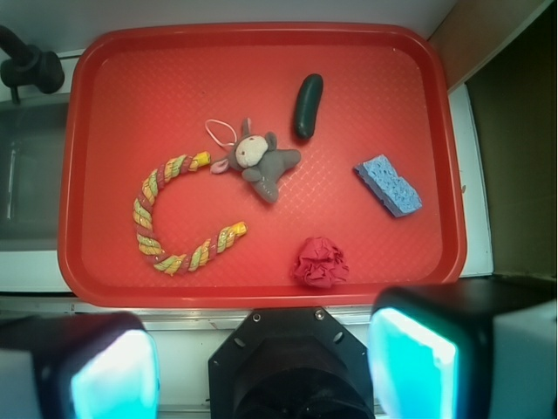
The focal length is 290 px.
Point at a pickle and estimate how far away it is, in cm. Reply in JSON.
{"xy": [308, 106], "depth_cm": 29.5}
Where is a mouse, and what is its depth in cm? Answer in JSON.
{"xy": [262, 161], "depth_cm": 27.8}
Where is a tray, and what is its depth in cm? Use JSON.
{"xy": [262, 53], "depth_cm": 32.5}
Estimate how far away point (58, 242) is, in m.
0.288
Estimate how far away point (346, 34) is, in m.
0.316
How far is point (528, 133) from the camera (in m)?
0.258
